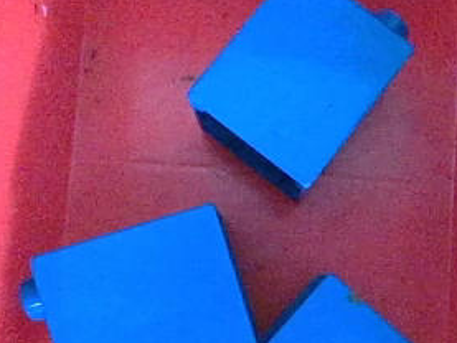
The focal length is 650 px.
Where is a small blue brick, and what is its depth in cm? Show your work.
Position in the image: (141, 302)
Edges: (50, 334), (238, 277)
Size in the image = √((238 − 50)² + (334 − 277)²) = 196 px
True size ≈ 3.9 cm
Distance from the camera = focal length × true size ÷ size in the image = 650 × 3.9 ÷ 196 = 12.9 cm
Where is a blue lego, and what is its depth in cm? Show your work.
Position in the image: (287, 91)
Edges: (243, 29), (361, 119)
Size in the image = √((361 − 243)² + (119 − 29)²) = 148 px
True size ≈ 3.1 cm
Distance from the camera = focal length × true size ÷ size in the image = 650 × 3.1 ÷ 148 = 13.6 cm
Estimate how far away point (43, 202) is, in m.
0.145
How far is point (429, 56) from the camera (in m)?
0.169
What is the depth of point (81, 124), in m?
0.162
